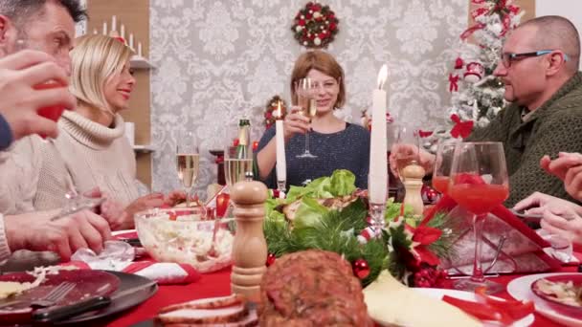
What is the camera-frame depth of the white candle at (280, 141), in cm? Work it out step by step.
Edges: (279, 101), (281, 182)
Actual size parallel to the image plane: about 29.1 cm
Apparent size = sqrt((281 - 279)^2 + (182 - 101)^2) = 81 px
Focal length: about 520 px
Distance = focal length * actual size / apparent size = 520 * 29.1 / 81 = 186.8 cm
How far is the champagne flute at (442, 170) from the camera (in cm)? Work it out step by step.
Edges: (449, 140), (439, 193)
Actual size parallel to the image plane: about 12.0 cm
Apparent size = sqrt((449 - 439)^2 + (193 - 140)^2) = 54 px
Distance = focal length * actual size / apparent size = 520 * 12.0 / 54 = 115.6 cm
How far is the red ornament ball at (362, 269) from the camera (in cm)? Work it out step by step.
Edges: (361, 258), (361, 279)
Actual size parallel to the image plane: about 2.9 cm
Apparent size = 279 - 258 = 21 px
Distance = focal length * actual size / apparent size = 520 * 2.9 / 21 = 71.8 cm
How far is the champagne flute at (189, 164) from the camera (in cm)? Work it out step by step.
Edges: (186, 132), (189, 205)
Actual size parallel to the image plane: about 25.2 cm
Apparent size = sqrt((189 - 186)^2 + (205 - 132)^2) = 73 px
Distance = focal length * actual size / apparent size = 520 * 25.2 / 73 = 179.5 cm
